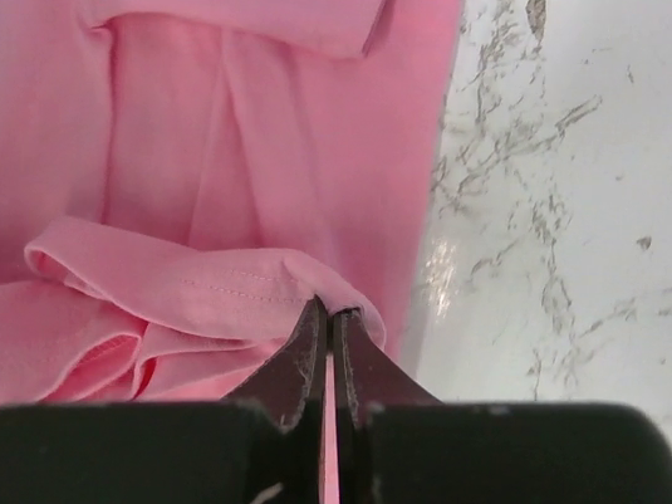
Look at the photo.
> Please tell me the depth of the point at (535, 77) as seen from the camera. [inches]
I'd say 7 in.
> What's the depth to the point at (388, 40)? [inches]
Depth: 7 in.
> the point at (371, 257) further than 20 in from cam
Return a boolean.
False
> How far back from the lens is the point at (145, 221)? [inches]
I'd estimate 8 in.
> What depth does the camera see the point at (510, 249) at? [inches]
I'd say 8 in.
